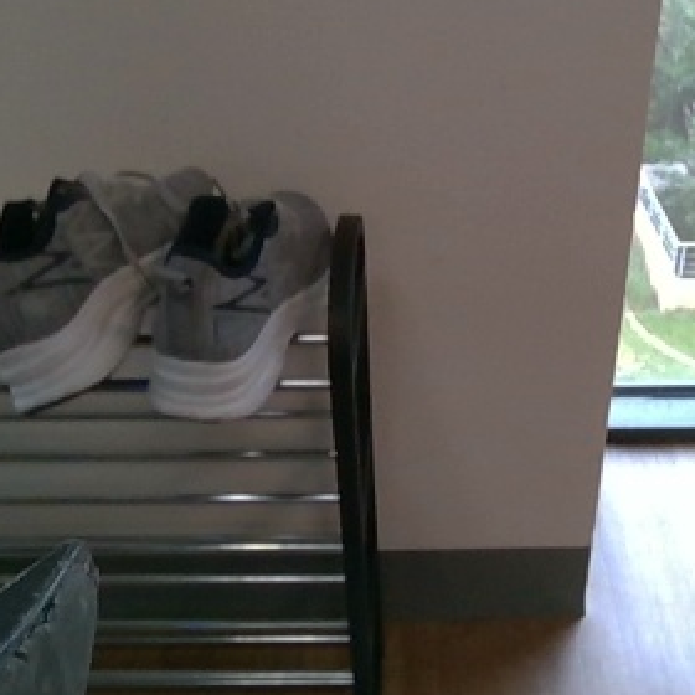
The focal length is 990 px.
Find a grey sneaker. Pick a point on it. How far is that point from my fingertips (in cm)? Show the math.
Where the fingertips would meet: at (505, 578), depth ≈ 10.0 cm
Grey sneaker: at (246, 269), depth ≈ 60.5 cm
Ahead = object depth - fingertip depth = 60.5 - 10.0 = 50.5 cm
Right of the fingertips ≈ -11.8 cm
Down from the fingertips ≈ -7.6 cm
Total distance = √(ahead² + right² + down²) = √(50.5² + (-11.8)² + (-7.6)²) = 52.4 cm
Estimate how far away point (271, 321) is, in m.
0.631
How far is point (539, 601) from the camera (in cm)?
99.7
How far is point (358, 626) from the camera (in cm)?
77.8
